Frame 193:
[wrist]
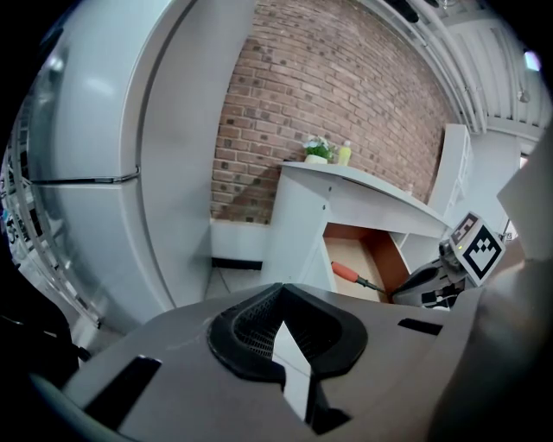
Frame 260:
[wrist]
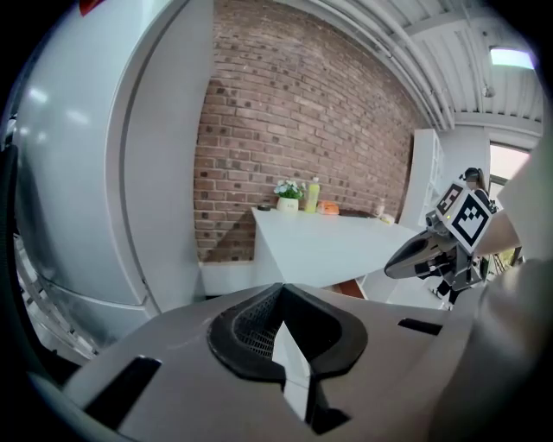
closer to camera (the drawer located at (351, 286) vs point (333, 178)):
The drawer located at (351, 286)
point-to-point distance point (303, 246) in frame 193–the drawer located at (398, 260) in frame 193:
304 mm
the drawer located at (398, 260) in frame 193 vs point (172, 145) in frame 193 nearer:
Point (172, 145) in frame 193
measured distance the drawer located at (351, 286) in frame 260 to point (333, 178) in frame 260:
721 mm
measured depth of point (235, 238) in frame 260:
798 mm
